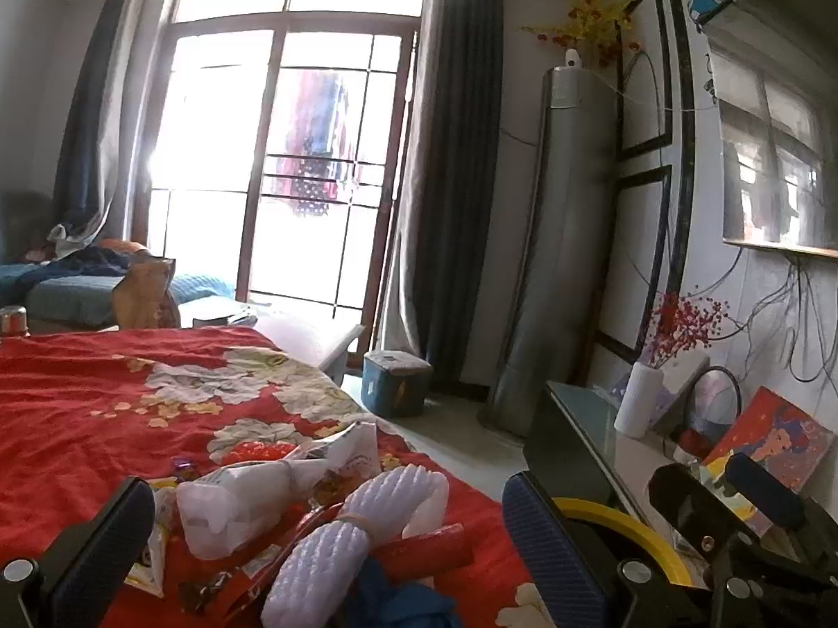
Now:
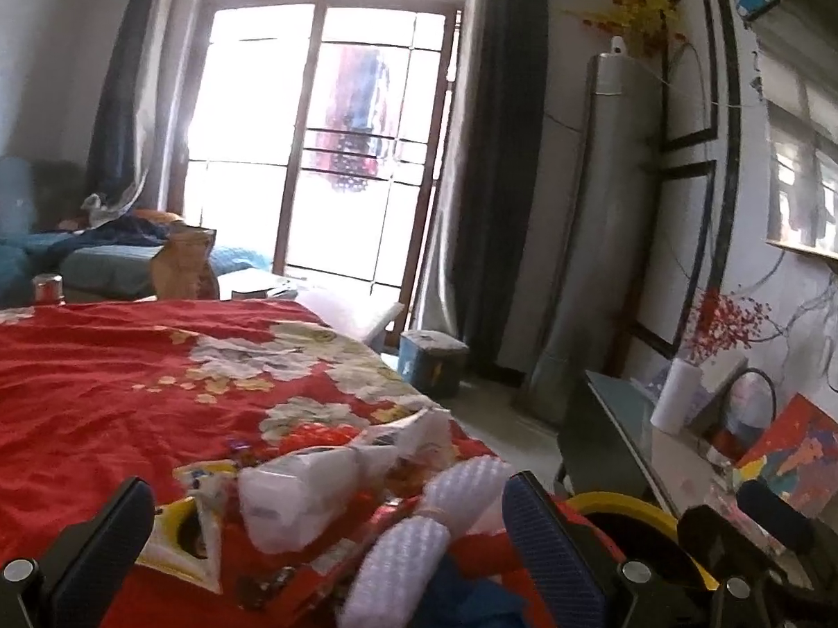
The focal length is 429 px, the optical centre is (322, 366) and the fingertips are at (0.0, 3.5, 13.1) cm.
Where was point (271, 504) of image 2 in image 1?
[203, 513]
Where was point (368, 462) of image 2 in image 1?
[298, 475]
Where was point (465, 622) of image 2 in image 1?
[388, 622]
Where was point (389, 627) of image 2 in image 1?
[302, 621]
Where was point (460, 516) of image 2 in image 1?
[381, 521]
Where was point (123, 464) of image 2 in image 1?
[81, 484]
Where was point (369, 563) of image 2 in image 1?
[287, 563]
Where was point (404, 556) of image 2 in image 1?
[316, 556]
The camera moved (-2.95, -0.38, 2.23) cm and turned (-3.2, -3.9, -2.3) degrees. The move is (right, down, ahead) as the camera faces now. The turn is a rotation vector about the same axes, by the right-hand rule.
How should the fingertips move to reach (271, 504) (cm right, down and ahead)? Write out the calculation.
Match in image 1: (203, 513)
Lens distortion: too large to triangulate
Depth: about 22.1 cm
Right of the camera: about -2.7 cm
Down from the camera: about 7.4 cm
Offset = (right, down, depth) - fingertips = (-2.7, 7.4, 22.1) - (0.0, 3.5, 13.1) = (-2.7, 3.9, 9.0) cm
Between the fingers? no
